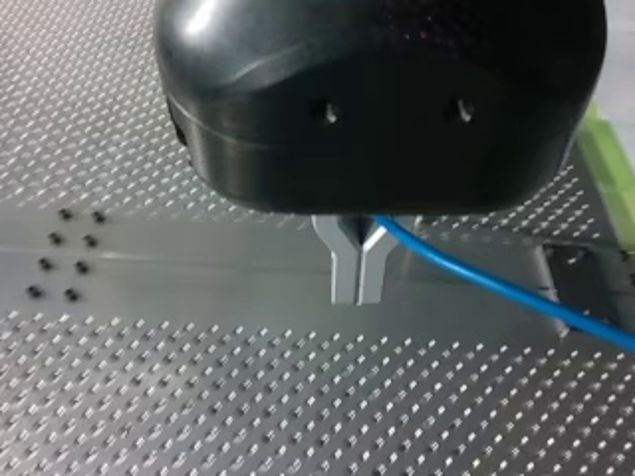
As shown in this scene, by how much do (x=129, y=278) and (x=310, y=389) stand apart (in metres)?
0.184

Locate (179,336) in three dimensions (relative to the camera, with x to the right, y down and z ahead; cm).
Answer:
(-11.1, 7.9, 48.1)

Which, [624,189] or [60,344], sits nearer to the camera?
[60,344]

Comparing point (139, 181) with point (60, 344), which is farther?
point (139, 181)

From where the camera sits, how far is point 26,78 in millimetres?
691

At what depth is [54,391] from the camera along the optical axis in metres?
0.440

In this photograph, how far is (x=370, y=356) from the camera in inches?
19.04

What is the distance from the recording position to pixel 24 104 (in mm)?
660

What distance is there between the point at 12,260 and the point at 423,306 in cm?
35.6

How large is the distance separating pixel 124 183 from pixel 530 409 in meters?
0.420

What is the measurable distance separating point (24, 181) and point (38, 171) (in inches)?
0.67

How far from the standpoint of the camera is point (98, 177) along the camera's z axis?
596 mm

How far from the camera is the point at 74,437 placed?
0.419m

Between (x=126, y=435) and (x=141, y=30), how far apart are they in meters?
0.548

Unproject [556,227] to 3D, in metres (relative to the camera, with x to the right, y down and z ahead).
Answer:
(0.238, -0.011, 0.604)

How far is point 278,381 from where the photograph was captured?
461mm

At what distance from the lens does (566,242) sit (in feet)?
1.935

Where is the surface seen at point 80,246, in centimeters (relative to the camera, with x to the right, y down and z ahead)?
(-21.0, 0.8, 53.4)

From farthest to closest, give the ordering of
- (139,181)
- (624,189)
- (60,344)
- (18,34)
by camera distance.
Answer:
(18,34)
(624,189)
(139,181)
(60,344)

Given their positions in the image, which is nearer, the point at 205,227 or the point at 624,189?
the point at 205,227

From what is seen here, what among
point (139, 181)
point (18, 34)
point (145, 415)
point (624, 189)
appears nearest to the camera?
point (145, 415)

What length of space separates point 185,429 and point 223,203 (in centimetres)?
23.3

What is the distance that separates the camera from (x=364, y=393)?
0.460 meters
